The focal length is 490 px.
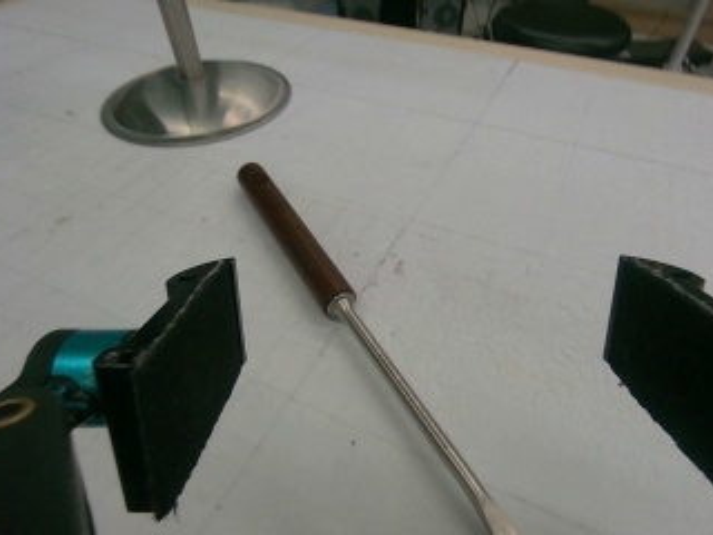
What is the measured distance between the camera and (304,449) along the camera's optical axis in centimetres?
18.4

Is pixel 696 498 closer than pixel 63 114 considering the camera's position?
Yes

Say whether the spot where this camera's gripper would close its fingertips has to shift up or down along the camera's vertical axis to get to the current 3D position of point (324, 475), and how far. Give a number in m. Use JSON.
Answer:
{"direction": "down", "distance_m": 0.069}

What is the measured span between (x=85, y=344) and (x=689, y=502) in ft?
0.635

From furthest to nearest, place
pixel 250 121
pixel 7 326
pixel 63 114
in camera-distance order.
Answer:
1. pixel 63 114
2. pixel 250 121
3. pixel 7 326

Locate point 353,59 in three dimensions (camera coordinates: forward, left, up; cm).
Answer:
(44.5, 0.3, 19.2)

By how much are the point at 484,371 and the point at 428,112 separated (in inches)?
9.11

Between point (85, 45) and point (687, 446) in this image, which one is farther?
point (85, 45)

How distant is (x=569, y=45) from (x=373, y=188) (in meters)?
0.930

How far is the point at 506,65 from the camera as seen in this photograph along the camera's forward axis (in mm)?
428

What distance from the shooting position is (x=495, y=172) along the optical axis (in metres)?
0.308

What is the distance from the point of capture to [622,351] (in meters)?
0.094

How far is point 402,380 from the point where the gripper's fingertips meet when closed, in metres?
0.094

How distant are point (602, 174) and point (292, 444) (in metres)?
0.251

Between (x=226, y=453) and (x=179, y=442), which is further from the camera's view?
(x=226, y=453)

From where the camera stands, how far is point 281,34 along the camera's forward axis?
0.496 metres

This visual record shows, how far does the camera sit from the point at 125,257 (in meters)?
0.262

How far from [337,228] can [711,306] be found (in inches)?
8.39

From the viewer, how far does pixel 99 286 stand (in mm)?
248

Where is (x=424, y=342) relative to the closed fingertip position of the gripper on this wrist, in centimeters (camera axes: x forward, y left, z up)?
(10.4, -1.8, -2.7)

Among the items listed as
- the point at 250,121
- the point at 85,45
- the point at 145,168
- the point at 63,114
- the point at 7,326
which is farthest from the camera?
the point at 85,45

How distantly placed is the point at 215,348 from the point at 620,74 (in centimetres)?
45.4

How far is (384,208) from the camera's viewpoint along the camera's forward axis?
0.937ft

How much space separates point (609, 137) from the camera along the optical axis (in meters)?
0.335

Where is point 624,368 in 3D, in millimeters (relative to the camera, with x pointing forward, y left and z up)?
(94, -53, -20)

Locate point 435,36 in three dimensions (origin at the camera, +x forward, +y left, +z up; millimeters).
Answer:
(483, -80, 232)

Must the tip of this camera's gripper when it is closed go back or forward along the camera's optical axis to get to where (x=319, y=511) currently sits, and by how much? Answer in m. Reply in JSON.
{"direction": "forward", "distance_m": 0.055}
